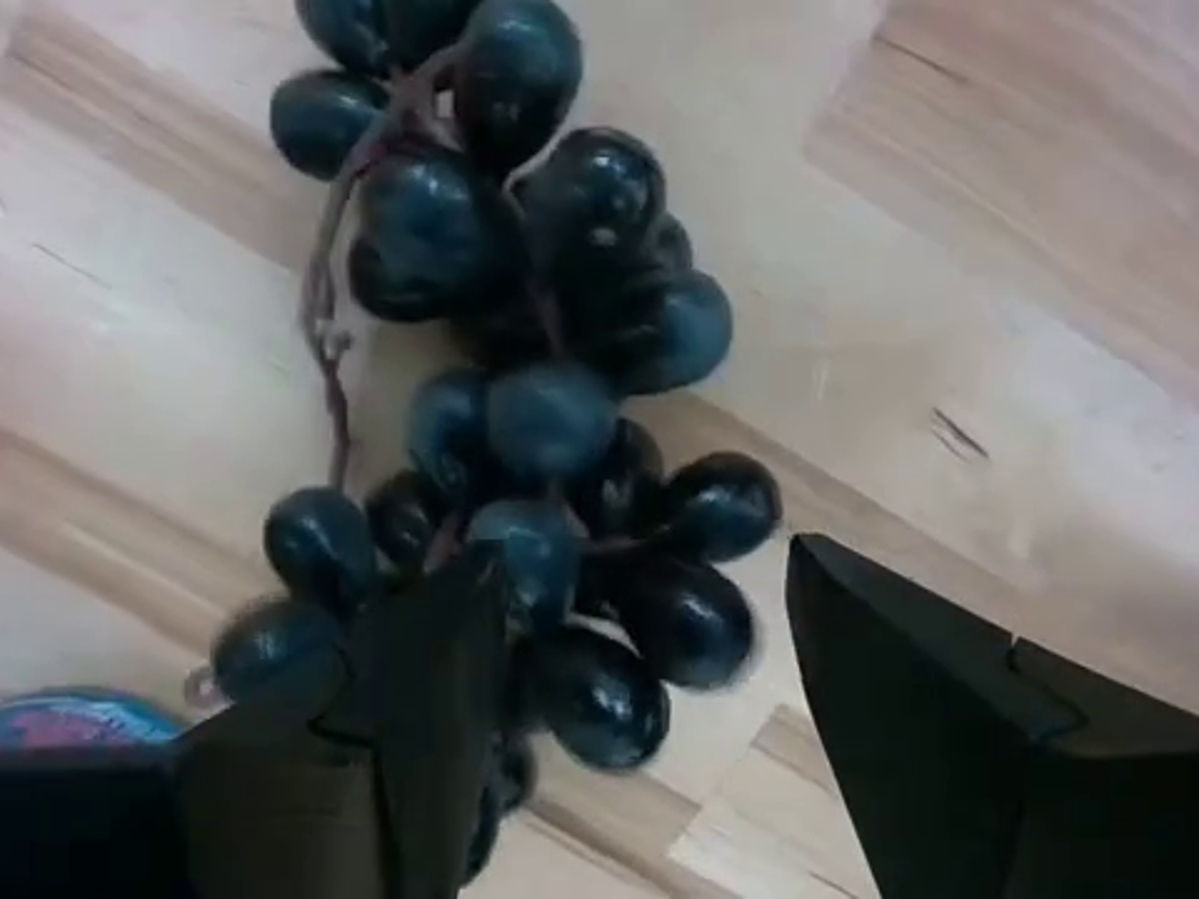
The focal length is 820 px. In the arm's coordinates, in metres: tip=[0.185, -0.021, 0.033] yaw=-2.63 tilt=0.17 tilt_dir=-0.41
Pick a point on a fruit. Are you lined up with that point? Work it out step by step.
Fruit: at (520, 71)
Going straight down, the gripper lands at: (664, 581)
Error right in the image ~ -0.019 m
Error up in the image ~ 0.066 m
Image right, in the arm's axes = (cos(yaw), sin(yaw)) = (cos(-2.63), sin(-2.63)) = (-0.872, -0.490)
Image up, in the arm's axes = (-sin(yaw), cos(yaw)) = (0.490, -0.872)
Move = error right * image right + error up * image up = -0.019 * (-0.872, -0.490) + 0.066 * (0.490, -0.872) = (0.049, -0.048) m
Target = tip + move = (0.185, -0.021) + (0.049, -0.048) = (0.234, -0.069) m
Length of the move = sqrt(0.049**2 + (-0.048)**2) = 0.069 m
Lined up (within 0.02 m)? 0.069 >= 0.02, so no
